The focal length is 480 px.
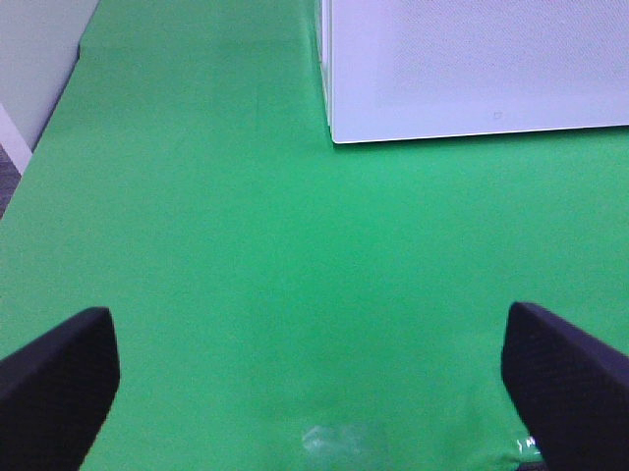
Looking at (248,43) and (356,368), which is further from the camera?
(248,43)

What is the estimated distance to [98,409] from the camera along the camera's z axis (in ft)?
0.363

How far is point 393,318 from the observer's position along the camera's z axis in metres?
0.407

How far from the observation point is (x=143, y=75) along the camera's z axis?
2.226ft

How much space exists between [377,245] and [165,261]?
7.89 inches

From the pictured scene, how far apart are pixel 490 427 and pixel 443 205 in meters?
0.214

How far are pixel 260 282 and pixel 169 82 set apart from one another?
0.362 meters

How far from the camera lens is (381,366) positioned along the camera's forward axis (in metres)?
0.379

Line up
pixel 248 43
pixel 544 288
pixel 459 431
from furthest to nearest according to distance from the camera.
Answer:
pixel 248 43, pixel 544 288, pixel 459 431

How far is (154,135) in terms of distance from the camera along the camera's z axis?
58.6 centimetres

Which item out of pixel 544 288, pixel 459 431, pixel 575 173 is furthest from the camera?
pixel 575 173

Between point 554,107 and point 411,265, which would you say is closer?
point 411,265

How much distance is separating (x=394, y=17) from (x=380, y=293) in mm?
247

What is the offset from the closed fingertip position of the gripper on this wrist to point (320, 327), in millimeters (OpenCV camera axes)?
(7, 63, 283)

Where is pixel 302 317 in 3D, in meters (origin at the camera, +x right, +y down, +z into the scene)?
(-0.009, 0.088, 0.411)

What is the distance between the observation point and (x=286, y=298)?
0.423 m

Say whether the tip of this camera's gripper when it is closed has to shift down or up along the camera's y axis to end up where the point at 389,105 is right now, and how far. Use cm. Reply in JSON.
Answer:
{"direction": "up", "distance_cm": 14.4}

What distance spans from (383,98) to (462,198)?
5.09 inches

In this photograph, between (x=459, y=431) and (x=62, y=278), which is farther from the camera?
(x=62, y=278)

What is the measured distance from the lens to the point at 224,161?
1.804 ft

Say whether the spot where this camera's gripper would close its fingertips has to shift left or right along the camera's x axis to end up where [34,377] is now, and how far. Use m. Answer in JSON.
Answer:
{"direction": "left", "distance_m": 0.049}

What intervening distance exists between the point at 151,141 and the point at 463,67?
1.176 feet

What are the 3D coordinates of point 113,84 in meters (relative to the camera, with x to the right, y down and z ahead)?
(-0.272, -0.176, 0.666)

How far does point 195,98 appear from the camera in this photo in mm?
636

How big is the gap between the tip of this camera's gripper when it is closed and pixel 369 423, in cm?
26.2

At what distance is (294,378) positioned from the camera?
1.233 ft

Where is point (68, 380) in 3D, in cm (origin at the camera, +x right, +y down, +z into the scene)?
(-4.9, 3.3, 9.8)
